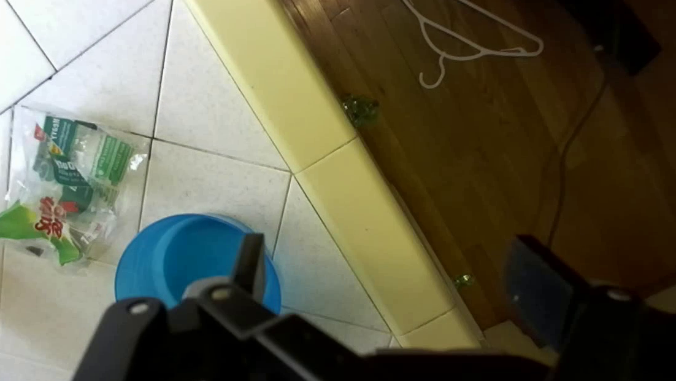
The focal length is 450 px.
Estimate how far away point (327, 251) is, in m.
0.352
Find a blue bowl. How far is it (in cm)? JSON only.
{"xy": [181, 252], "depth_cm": 36.0}
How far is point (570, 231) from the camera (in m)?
1.224
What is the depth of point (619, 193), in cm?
118.6
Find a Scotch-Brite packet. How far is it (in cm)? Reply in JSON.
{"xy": [75, 158], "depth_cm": 33.3}
